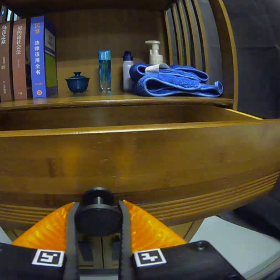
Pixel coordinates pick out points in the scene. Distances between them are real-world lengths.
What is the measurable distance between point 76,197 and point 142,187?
55mm

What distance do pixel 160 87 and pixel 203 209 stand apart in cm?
24.5

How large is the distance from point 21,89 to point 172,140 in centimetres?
41.6

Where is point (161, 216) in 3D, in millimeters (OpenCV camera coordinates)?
(24, 86, 164)

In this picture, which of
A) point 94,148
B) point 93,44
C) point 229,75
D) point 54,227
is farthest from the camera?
point 93,44

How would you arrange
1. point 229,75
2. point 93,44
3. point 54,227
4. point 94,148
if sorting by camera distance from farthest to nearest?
1. point 93,44
2. point 229,75
3. point 94,148
4. point 54,227

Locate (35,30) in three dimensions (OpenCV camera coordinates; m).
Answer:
(-0.248, -0.321, 0.323)

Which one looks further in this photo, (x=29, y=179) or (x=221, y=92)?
(x=221, y=92)

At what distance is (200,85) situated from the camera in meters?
0.331

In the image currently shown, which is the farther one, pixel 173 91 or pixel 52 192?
pixel 173 91

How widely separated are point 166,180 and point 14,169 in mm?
127

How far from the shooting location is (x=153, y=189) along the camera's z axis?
0.498 ft

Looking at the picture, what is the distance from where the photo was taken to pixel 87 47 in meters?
0.505

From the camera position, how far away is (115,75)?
1.820 ft

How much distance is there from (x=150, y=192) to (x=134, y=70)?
0.274 meters

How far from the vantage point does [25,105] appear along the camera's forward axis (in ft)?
0.784

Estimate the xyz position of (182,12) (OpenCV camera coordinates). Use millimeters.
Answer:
(155, -423, 402)

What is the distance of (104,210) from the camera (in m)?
0.108

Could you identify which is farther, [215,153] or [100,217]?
[215,153]

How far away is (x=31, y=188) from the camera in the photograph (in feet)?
0.415

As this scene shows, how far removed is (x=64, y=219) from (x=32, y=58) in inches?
17.24

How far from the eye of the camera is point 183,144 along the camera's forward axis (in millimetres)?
144

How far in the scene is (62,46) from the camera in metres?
0.483
